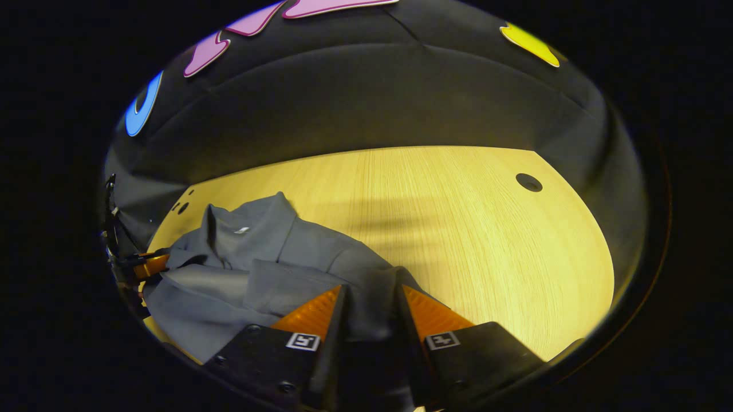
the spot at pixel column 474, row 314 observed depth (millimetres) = 113
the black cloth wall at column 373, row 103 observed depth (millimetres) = 238
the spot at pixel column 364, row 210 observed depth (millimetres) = 226
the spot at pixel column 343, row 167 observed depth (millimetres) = 303
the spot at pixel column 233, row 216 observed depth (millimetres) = 240
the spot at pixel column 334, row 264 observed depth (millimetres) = 171
